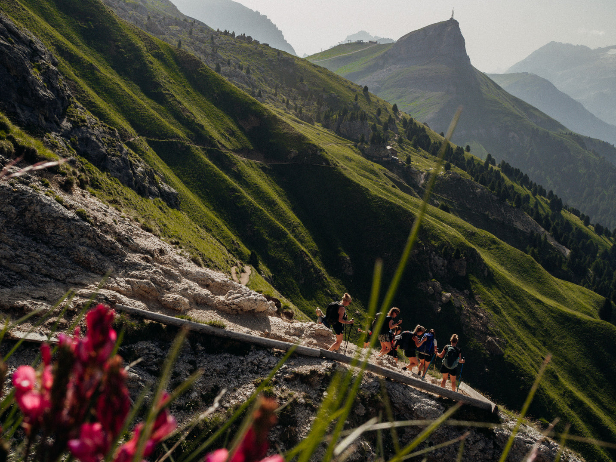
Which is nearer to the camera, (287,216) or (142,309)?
(142,309)

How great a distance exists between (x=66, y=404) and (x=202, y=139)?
8306 centimetres

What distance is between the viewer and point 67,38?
74361 mm

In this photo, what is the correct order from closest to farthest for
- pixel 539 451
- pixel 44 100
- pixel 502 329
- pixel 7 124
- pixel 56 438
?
1. pixel 56 438
2. pixel 539 451
3. pixel 7 124
4. pixel 44 100
5. pixel 502 329

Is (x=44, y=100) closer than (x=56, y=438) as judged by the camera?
No

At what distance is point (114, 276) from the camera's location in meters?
13.4

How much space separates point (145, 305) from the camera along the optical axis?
1247 cm

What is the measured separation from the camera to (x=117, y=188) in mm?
36044

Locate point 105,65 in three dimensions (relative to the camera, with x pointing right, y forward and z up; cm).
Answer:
(-4494, 7570, 3673)

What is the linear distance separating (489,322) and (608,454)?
24273 millimetres

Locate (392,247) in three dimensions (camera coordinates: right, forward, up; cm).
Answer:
(1889, 7581, -380)

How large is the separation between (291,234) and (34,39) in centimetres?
4847

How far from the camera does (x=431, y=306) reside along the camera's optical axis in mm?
68832

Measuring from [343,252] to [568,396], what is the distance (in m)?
47.9

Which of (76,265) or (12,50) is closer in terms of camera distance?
(76,265)

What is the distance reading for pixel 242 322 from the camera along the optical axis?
14.9 metres

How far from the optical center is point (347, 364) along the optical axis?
39.1ft

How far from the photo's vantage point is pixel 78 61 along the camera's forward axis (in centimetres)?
6783

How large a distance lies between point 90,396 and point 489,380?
239ft

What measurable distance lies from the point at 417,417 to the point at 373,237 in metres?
67.0

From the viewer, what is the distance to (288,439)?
30.9ft

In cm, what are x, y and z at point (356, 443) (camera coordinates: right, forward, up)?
(142, 983, -616)

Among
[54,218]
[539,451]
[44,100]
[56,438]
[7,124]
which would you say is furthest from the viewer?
[44,100]
